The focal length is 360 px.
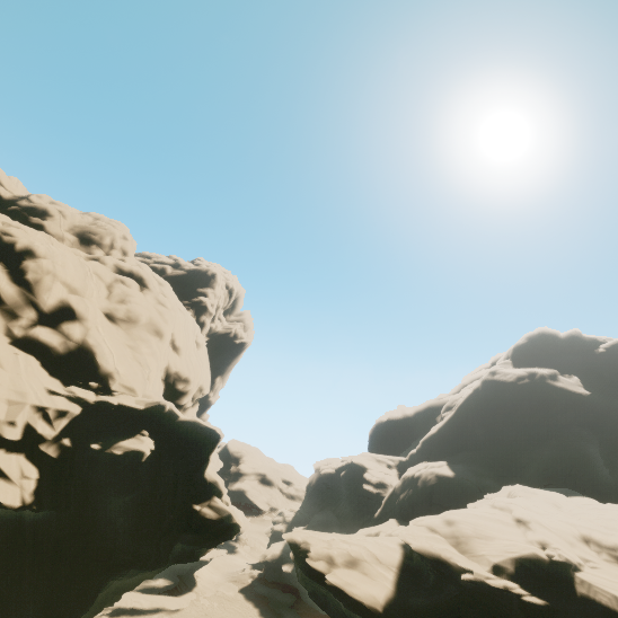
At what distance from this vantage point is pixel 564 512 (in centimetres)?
2980

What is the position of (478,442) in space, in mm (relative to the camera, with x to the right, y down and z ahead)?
(25623, 20154, 56822)

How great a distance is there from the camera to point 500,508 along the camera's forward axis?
26890mm

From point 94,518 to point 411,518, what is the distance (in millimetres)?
40908

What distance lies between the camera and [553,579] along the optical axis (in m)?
20.5

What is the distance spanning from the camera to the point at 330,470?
67587 mm

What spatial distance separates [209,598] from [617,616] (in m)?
44.7

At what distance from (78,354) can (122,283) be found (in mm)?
10818

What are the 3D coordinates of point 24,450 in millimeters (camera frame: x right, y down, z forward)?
(-12455, 6146, 15534)

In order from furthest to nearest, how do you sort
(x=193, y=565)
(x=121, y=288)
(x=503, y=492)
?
(x=193, y=565) > (x=503, y=492) > (x=121, y=288)

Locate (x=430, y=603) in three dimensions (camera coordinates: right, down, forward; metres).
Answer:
(6.95, 17.02, 21.95)

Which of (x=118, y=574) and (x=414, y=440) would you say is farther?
(x=414, y=440)

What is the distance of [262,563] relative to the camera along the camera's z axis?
172 feet

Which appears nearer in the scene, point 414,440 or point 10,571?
point 10,571

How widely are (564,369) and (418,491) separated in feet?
111

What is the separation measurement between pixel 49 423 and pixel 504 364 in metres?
66.8

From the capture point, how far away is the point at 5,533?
15.6 metres

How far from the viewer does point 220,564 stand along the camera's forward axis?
60.6 metres

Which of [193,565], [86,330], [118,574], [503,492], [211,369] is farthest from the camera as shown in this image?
[211,369]

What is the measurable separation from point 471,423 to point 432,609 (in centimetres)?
4190

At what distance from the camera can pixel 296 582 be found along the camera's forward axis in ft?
159

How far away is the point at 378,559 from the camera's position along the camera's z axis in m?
25.2

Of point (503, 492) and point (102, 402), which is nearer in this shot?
point (102, 402)
